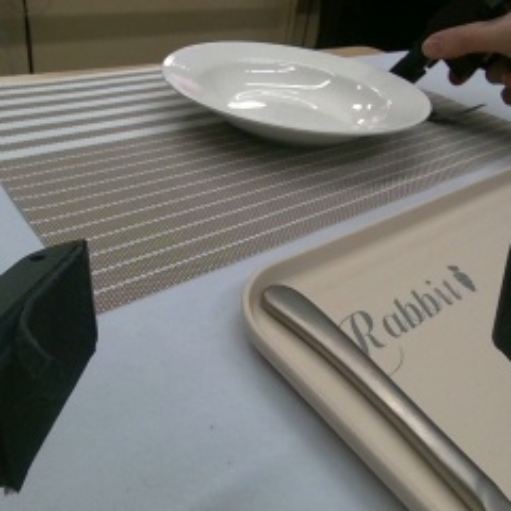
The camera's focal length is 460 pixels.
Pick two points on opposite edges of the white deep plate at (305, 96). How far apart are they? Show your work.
Actual size ≈ 19.5 cm
Opposite edges: (162, 69), (420, 121)
Apparent size = √((420 - 162)² + (121 - 69)²) = 263 px
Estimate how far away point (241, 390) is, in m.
0.17
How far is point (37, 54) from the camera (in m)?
1.40
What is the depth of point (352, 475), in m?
0.15
